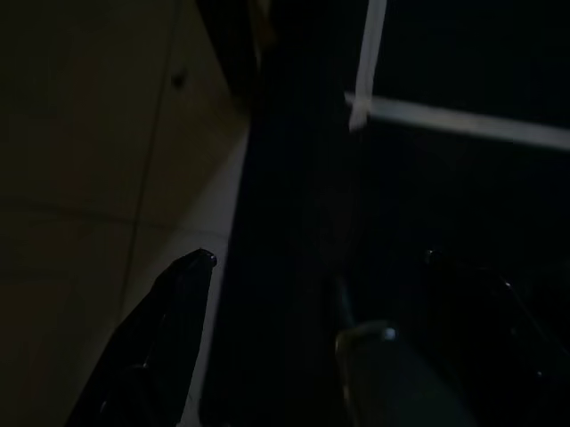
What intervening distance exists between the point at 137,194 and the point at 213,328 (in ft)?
0.923

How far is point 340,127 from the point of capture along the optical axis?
65.2 centimetres

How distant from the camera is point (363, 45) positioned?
66.4 cm

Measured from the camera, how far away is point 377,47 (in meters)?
0.667

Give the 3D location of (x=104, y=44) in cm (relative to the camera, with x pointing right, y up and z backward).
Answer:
(-39.4, 35.1, -75.0)

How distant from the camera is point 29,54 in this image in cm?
77.6

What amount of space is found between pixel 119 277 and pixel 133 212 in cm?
12.0

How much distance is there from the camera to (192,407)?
60.5 cm

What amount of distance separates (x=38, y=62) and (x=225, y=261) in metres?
0.621

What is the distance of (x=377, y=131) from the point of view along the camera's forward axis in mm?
659

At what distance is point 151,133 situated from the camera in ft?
2.217

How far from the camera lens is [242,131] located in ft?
2.113

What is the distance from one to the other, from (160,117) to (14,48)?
0.413 meters

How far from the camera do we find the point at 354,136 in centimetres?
65.4

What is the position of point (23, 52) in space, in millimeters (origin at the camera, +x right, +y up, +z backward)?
(-586, 348, -777)

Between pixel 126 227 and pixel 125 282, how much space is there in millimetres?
100

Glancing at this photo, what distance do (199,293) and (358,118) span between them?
60.4 cm

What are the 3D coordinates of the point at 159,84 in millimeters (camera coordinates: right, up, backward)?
(-255, 247, -693)
